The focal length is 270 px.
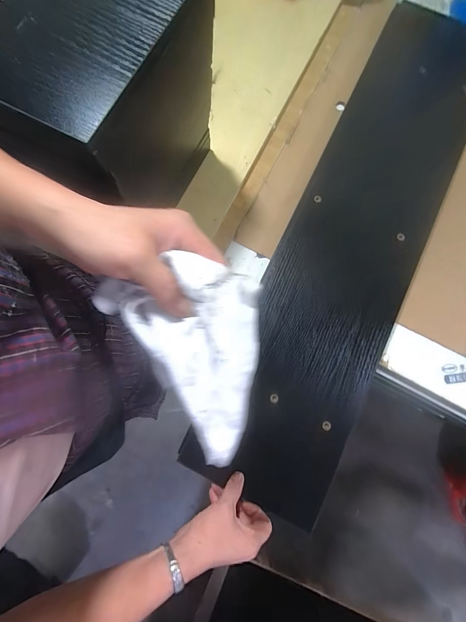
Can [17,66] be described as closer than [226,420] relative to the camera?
No

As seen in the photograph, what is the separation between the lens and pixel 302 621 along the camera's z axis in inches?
44.63

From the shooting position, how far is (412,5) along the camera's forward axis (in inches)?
21.36

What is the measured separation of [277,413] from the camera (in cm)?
43.5

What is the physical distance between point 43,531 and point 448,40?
1931mm

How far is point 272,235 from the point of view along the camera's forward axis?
18.48 inches

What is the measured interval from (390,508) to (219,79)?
66.20 inches

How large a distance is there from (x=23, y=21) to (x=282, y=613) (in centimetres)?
176.0

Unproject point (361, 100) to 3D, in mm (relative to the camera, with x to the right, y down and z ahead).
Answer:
(243, -404, 524)

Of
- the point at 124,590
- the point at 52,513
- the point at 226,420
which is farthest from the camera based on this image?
the point at 52,513

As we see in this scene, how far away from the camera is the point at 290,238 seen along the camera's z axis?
46.0 centimetres

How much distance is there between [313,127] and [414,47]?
0.246 meters

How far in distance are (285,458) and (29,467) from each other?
34.5cm

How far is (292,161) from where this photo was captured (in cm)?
49.2

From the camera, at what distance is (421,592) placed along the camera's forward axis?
1346 mm

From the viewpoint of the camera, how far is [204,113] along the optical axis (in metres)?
0.389

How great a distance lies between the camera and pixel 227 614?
45.91 inches

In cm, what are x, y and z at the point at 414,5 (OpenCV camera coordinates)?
(35.8, -61.0, 54.5)

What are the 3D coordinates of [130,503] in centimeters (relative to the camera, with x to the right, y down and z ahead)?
(-46.6, 85.6, 123.6)

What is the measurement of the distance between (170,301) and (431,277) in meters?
0.489

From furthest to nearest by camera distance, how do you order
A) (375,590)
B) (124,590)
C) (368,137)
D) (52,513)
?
(375,590) → (52,513) → (368,137) → (124,590)

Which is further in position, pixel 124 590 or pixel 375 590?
pixel 375 590

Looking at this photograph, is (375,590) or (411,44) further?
(375,590)
